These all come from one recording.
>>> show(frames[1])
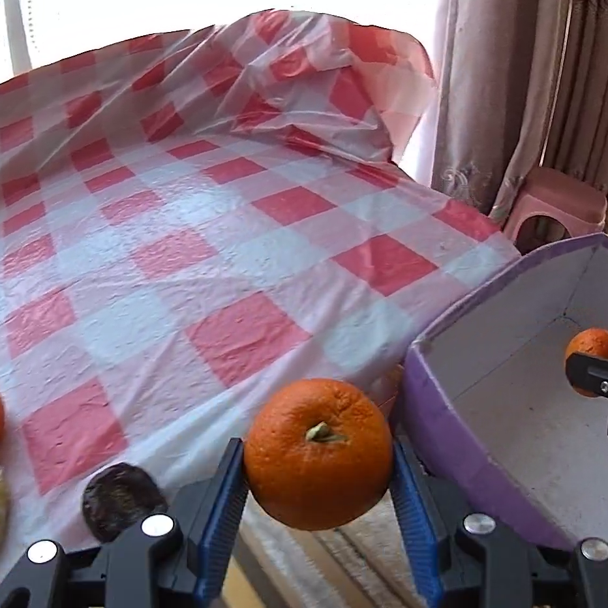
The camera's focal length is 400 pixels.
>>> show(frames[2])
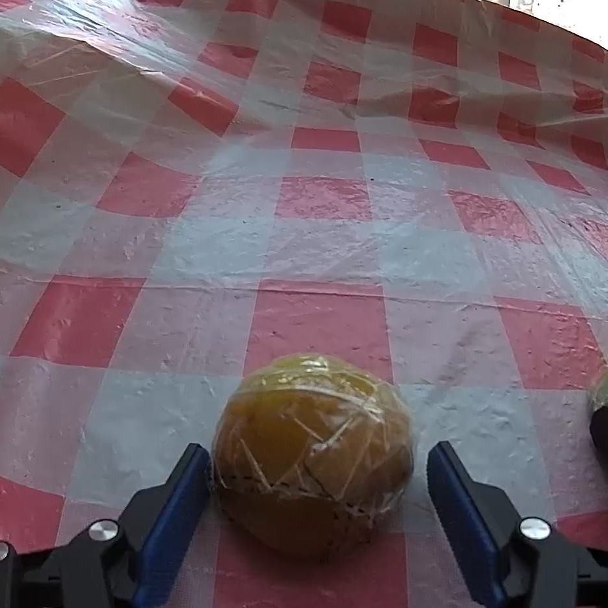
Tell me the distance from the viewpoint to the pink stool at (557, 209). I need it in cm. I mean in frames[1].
95.4
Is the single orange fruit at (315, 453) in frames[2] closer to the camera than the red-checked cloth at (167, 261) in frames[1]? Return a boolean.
true
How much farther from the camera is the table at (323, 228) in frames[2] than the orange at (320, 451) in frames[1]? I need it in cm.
11.7
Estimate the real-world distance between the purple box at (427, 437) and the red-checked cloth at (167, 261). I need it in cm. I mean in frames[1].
21.4
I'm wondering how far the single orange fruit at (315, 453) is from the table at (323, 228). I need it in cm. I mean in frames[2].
14.9
